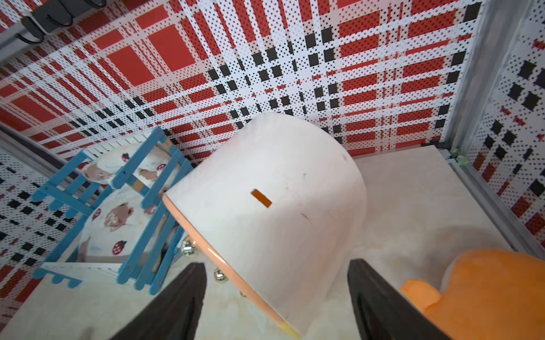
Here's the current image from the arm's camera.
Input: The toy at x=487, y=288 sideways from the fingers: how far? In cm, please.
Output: right by 23 cm
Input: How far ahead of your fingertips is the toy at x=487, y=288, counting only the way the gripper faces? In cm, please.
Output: 7 cm
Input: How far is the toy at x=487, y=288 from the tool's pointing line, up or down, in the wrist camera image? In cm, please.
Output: down by 11 cm
